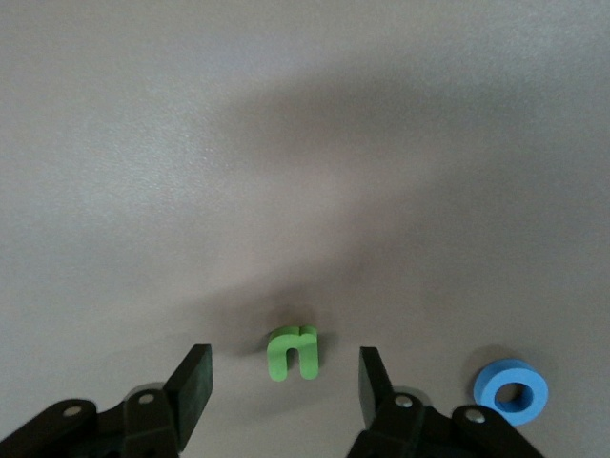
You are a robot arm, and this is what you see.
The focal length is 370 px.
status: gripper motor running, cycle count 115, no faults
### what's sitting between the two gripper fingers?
a green letter

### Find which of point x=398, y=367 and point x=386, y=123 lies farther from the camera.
point x=398, y=367

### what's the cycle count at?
115 cycles

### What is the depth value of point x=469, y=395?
18.8 cm

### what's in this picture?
A black two-fingered gripper over a plain greyish surface, with a small green letter between its fingers and a blue ring to the right.

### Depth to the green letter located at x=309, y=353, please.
17.4 cm

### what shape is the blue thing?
a round ring

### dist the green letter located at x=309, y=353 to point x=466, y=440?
8.8 cm

